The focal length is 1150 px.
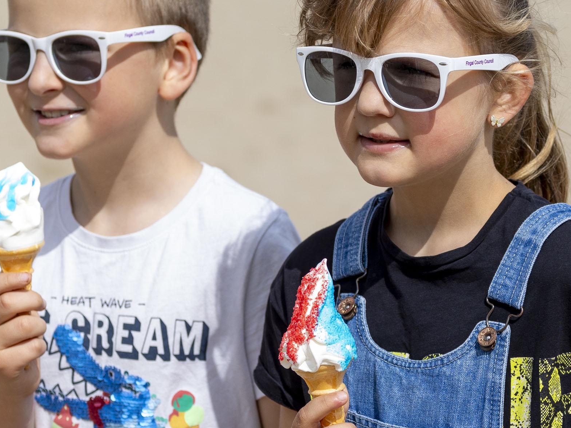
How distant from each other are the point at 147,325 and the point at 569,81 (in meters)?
6.15

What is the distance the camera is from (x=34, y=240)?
207 centimetres

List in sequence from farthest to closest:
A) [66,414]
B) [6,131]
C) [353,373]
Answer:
1. [6,131]
2. [66,414]
3. [353,373]

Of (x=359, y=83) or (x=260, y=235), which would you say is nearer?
(x=359, y=83)

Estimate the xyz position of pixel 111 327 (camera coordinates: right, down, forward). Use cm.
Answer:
(-34, 22, 225)

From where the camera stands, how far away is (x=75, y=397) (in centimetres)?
224

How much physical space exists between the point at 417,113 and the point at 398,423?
502 millimetres

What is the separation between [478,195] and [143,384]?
75 centimetres

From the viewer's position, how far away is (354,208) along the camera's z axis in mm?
7019

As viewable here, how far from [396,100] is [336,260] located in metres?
0.31

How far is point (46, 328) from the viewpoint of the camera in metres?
2.22

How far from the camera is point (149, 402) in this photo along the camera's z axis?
2.21 meters

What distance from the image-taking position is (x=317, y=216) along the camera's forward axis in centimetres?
697

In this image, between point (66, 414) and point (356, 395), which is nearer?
point (356, 395)

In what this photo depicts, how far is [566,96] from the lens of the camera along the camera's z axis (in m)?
2.03

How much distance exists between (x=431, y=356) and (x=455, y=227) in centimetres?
24

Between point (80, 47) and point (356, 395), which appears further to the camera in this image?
point (80, 47)

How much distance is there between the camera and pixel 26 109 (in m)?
2.35

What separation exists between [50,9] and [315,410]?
3.44 ft

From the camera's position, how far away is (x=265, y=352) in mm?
2050

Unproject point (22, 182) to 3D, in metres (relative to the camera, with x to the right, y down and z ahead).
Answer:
(-0.48, -0.06, 2.11)

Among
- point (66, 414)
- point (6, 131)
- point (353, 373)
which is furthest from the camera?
point (6, 131)

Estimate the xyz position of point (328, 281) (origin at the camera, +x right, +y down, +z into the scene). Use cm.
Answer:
(7, 11, 180)
